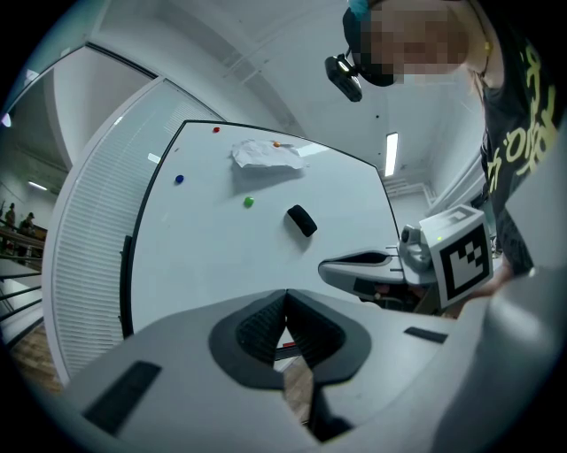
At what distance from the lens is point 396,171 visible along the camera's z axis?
9.134ft

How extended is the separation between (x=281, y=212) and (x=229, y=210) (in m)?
0.154

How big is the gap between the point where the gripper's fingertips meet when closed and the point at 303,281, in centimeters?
27.9

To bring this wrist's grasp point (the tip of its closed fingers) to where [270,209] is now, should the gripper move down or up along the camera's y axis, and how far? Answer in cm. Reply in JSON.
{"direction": "up", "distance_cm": 10.6}

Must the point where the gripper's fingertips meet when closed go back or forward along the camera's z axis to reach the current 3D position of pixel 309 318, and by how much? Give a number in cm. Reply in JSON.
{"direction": "back", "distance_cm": 3.4}

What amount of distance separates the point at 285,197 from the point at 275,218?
3.39 inches

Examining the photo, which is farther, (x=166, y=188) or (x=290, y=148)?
(x=290, y=148)

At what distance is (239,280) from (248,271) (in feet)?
0.109

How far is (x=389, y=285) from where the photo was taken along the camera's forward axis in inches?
4.91

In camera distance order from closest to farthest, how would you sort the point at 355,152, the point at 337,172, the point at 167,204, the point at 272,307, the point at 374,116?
the point at 272,307, the point at 167,204, the point at 337,172, the point at 374,116, the point at 355,152

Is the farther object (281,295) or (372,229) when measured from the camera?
(372,229)

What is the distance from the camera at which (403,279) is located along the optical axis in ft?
0.375

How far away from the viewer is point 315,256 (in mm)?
405

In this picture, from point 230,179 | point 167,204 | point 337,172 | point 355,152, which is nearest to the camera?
point 167,204

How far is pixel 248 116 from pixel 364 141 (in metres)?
2.285

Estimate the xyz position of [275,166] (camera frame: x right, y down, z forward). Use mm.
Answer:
(-33, -219, 465)

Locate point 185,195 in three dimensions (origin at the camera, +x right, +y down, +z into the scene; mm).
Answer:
(-282, -90, 329)

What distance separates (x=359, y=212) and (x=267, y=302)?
58.3cm

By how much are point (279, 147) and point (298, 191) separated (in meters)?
0.217

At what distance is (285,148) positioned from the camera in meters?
0.512

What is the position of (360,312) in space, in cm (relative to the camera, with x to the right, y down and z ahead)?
(4.6, 5.2, 6.6)

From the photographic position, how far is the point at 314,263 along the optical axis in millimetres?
395

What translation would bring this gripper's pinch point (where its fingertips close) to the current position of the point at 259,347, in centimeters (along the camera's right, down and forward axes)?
(-2.4, 2.4, -4.3)

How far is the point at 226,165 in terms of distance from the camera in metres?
0.402

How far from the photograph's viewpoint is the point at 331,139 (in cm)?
227.0

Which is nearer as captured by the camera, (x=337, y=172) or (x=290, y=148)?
(x=290, y=148)

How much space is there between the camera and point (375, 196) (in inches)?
24.99
